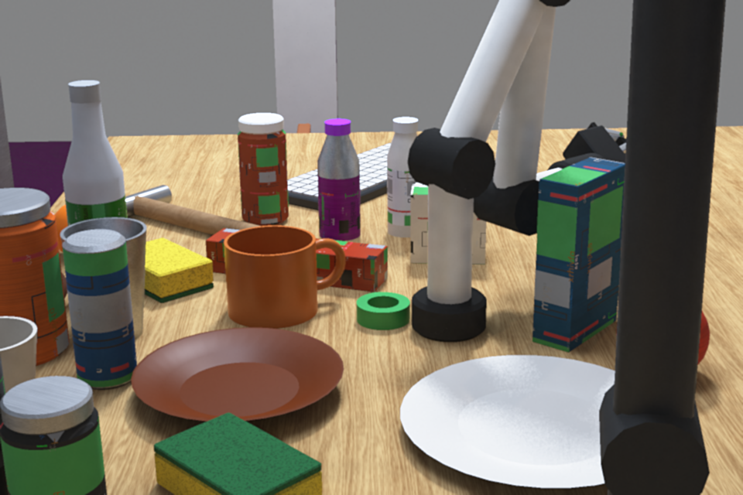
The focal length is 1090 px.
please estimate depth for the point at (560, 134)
181.8 centimetres
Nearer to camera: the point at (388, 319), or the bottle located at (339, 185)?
The point at (388, 319)
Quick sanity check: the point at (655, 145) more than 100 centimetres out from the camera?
Nope
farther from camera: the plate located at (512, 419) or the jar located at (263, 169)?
The jar
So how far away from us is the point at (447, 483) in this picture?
81.3 centimetres
